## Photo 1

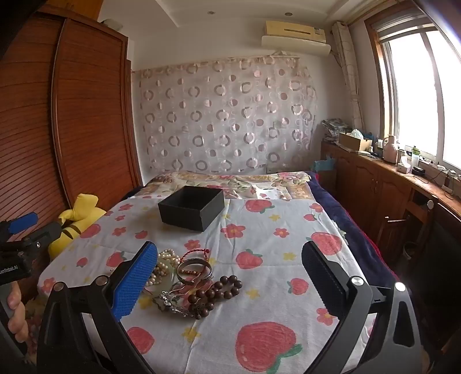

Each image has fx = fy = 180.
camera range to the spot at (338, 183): 67.1 inches
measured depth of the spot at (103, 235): 15.0 inches
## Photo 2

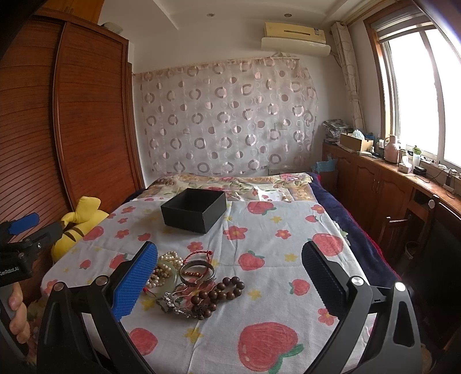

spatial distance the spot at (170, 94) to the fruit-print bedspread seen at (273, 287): 92.5 inches
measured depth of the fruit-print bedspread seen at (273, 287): 9.8 inches
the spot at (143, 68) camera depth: 69.4 inches
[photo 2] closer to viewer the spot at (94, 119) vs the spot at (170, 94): The spot at (94, 119)
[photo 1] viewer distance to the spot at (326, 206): 38.6 inches
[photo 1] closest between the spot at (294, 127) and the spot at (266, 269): The spot at (266, 269)
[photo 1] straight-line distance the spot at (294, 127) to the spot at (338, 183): 33.6 inches
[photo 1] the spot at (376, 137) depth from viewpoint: 53.3 inches
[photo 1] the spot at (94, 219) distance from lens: 25.2 inches
